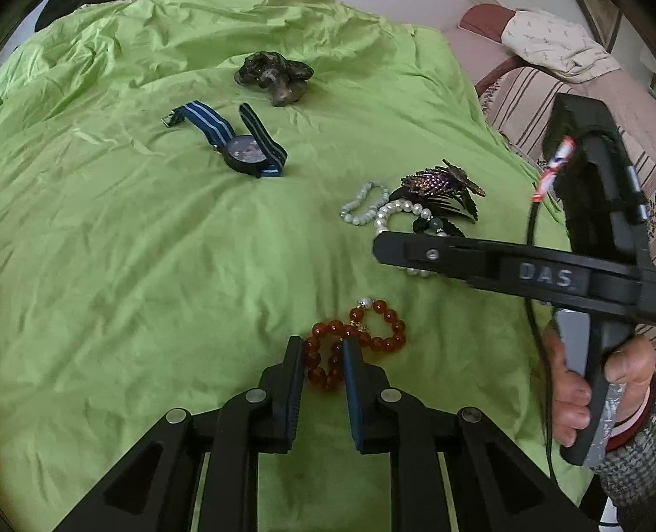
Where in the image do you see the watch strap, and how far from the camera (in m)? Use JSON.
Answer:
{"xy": [207, 121], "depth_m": 0.184}

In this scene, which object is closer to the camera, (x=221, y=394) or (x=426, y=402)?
(x=221, y=394)

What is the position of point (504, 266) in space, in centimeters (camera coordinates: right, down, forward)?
(6.4, -0.1, 8.1)

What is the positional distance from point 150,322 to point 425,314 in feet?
0.493

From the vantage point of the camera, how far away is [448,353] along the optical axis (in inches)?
5.51

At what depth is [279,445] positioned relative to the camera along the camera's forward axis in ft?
0.201

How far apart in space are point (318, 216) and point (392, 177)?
4.49 inches

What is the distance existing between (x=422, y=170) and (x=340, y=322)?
230mm

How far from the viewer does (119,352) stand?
0.083m

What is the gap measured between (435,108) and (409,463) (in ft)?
1.604

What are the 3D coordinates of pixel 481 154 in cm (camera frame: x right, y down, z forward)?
(27.0, -20.0, 38.1)

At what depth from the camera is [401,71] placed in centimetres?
38.9

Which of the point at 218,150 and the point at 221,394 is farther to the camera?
the point at 218,150

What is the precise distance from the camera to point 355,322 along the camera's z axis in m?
0.133

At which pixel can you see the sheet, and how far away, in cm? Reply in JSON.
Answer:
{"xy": [134, 247], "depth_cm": 11.5}

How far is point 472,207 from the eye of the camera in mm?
234

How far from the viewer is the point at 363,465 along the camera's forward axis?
0.087 meters

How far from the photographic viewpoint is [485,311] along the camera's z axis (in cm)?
16.9

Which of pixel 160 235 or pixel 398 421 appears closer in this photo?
pixel 398 421

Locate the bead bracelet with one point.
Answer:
(350, 331)
